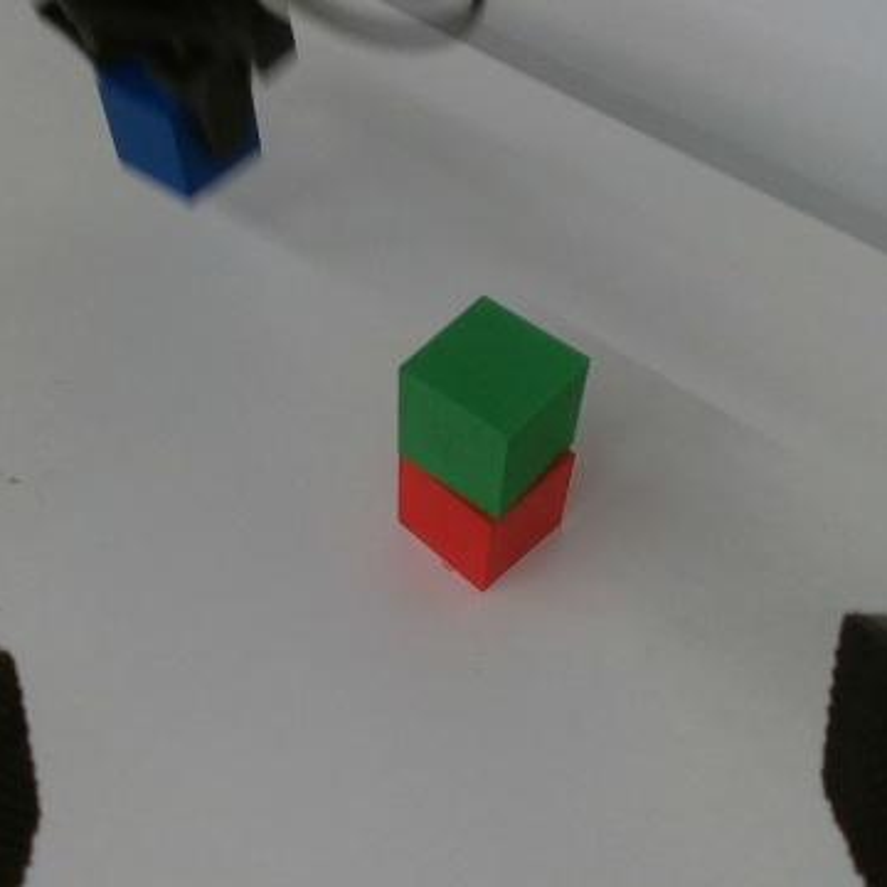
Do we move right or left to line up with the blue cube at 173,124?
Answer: Left, that's it.
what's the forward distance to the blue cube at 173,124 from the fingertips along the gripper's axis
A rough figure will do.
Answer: Close to 42 cm.
